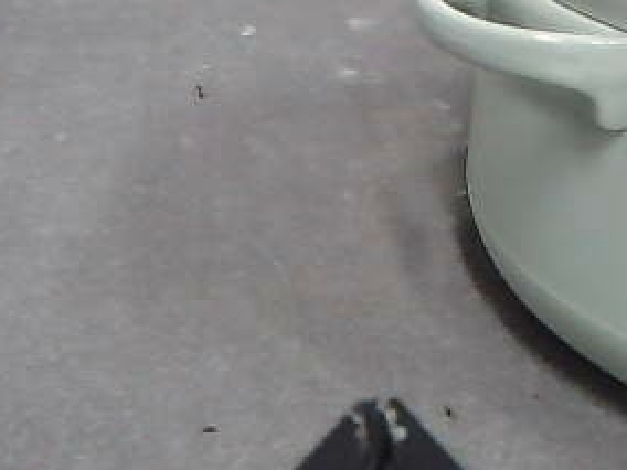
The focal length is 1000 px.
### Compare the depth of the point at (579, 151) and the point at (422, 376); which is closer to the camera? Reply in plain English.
the point at (579, 151)

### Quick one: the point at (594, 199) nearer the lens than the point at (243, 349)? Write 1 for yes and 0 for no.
1

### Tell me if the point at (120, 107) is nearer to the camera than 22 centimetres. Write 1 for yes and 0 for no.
0

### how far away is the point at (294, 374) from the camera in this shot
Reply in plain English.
Approximately 32 centimetres.

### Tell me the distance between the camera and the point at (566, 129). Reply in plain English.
Looks like 26 centimetres.

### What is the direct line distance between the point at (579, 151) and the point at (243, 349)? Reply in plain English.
About 13 centimetres, straight-line.

